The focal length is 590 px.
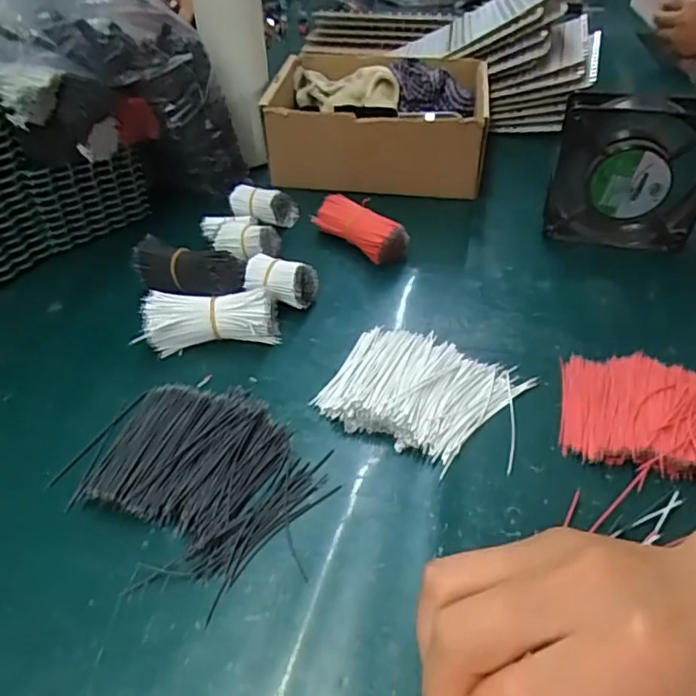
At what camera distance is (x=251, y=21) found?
0.537m

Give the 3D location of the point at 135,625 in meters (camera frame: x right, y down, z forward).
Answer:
(-0.098, 0.129, 0.274)

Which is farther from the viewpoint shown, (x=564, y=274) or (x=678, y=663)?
(x=564, y=274)

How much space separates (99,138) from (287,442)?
289 millimetres

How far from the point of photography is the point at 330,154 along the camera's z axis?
0.540 m

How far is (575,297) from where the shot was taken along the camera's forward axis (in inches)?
18.57

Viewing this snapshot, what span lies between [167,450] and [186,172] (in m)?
0.322

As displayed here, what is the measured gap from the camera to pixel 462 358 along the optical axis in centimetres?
40.3

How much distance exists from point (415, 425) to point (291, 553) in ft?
0.340

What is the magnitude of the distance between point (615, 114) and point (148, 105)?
1.225ft

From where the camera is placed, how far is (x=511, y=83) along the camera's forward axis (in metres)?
0.659

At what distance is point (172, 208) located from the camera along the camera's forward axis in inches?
23.19

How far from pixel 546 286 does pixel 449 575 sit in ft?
1.091

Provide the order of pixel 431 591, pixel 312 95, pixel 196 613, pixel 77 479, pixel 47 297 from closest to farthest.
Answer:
pixel 431 591 < pixel 196 613 < pixel 77 479 < pixel 47 297 < pixel 312 95

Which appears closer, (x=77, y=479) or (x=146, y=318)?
(x=77, y=479)

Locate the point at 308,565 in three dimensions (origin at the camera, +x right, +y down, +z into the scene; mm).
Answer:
(-20, 110, 299)

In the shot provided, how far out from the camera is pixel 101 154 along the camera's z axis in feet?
1.548

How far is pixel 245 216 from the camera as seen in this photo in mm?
530

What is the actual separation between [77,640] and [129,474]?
85 mm

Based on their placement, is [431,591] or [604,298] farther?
[604,298]

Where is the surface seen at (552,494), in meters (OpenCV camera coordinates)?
(0.114, 0.081, 0.327)

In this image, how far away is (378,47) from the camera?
94.3cm

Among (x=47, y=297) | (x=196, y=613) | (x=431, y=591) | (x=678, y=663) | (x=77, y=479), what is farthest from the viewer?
(x=47, y=297)
